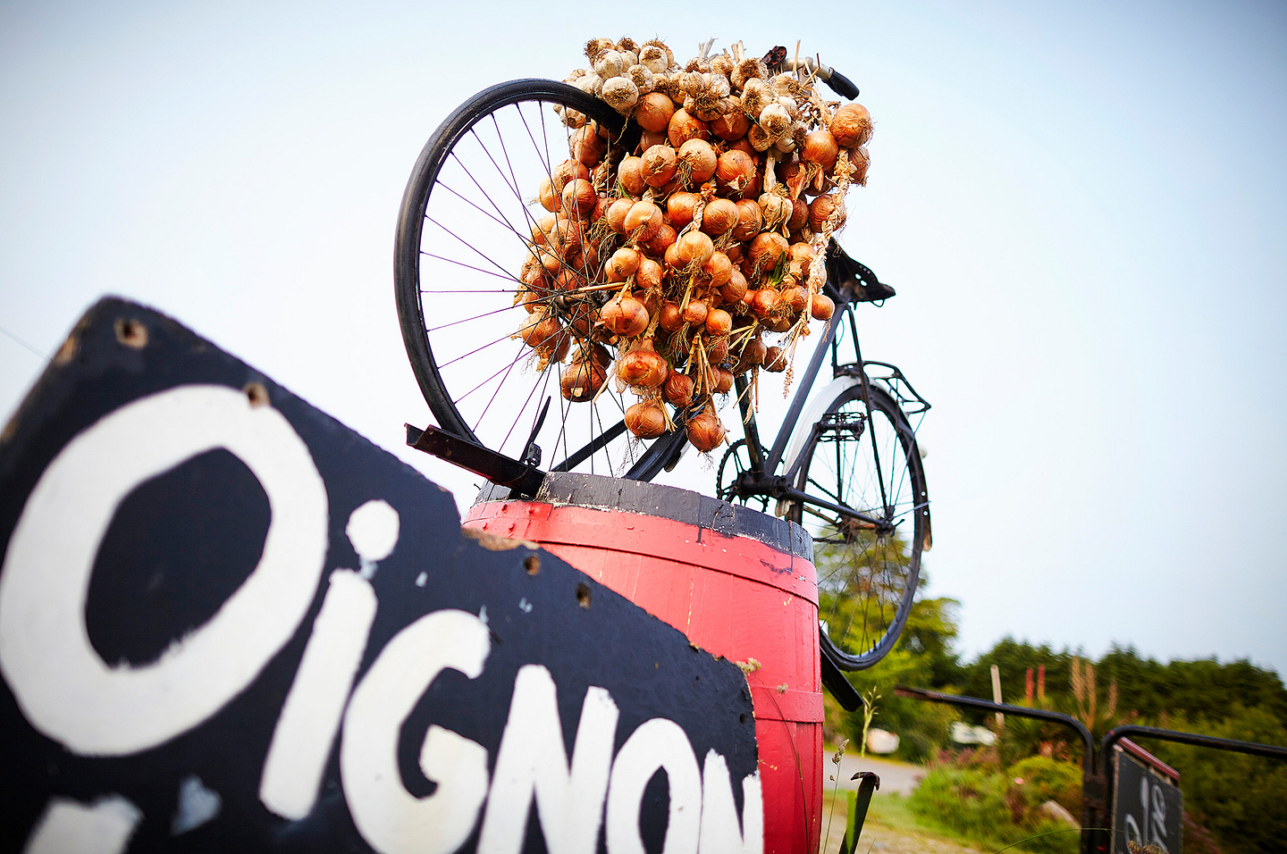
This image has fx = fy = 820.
Prompt: Please tell me the depth of the bicycle handlebar at (825, 75) as seen from the camera.
A. 5.7 ft
B. 44.9 ft
C. 11.3 ft
D. 22.5 ft
Response: A.

Prompt: depth from camera for the spot at pixel (590, 489)
A. 4.1 ft
B. 7.9 ft
Response: A.

Prompt: What's the distance from my viewpoint to the black bicycle tire at (413, 237)?
A. 2.0 ft
B. 1.0 ft
C. 0.5 ft
D. 4.0 ft
Response: D.

Prompt: Tell me the distance from the camera to the spot at pixel (598, 498).
A. 4.1 ft
B. 2.1 ft
Response: A.

Prompt: Depth order question: does the spot at pixel (635, 321) come after the spot at pixel (194, 708) going away from the camera?
A. Yes
B. No
Response: A.

